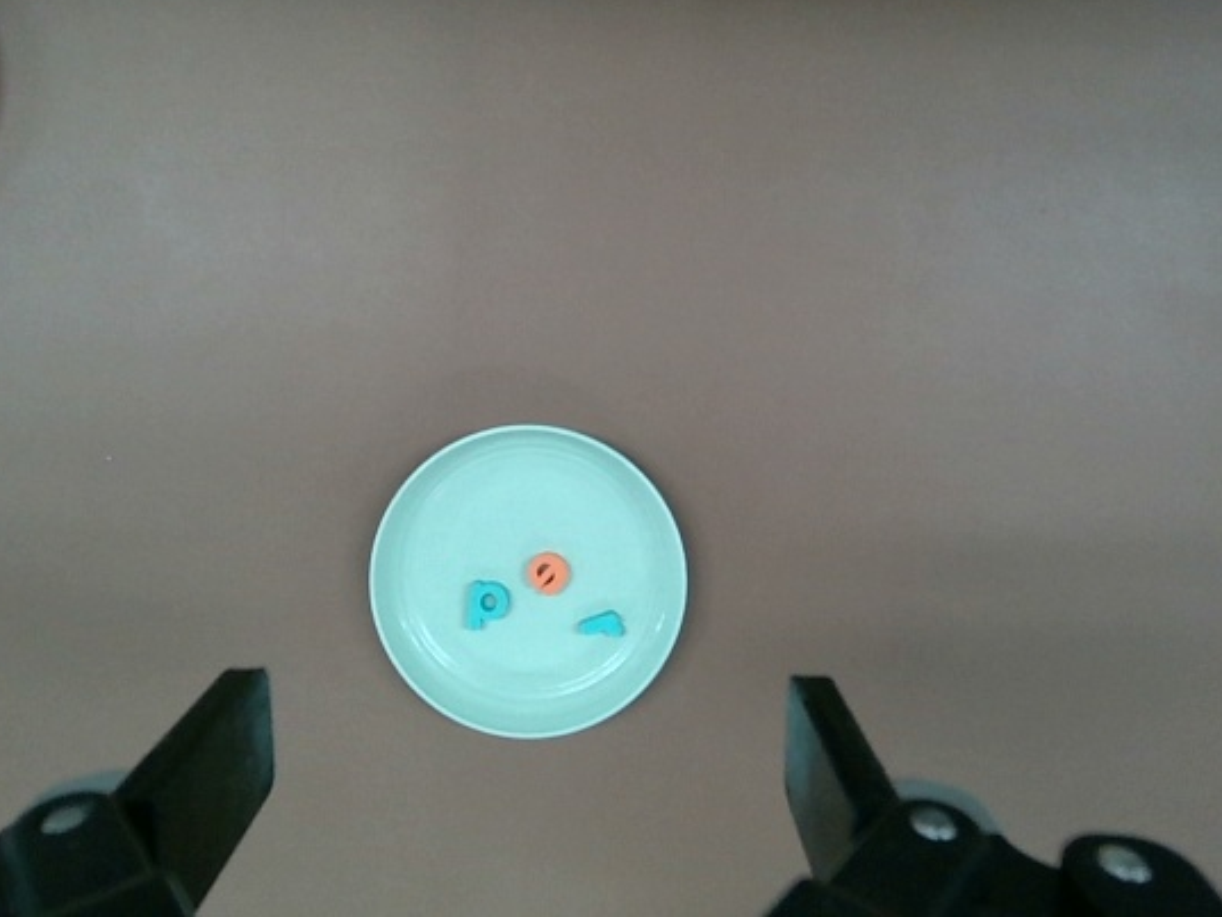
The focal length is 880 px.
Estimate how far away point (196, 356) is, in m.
0.575
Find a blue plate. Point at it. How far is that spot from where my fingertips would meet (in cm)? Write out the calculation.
Where the fingertips would meet: at (537, 695), depth ≈ 16.4 cm
Blue plate: at (515, 654), depth ≈ 56.9 cm
Ahead = object depth − fingertip depth = 56.9 − 16.4 = 40.5 cm
Right of the fingertips ≈ -4.1 cm
Down from the fingertips ≈ 12.1 cm
Straight-line distance = √(ahead² + right² + down²) = √(40.5² + (-4.1)² + 12.1²) = 42.5 cm
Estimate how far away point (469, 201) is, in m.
0.568
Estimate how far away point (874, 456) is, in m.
0.569
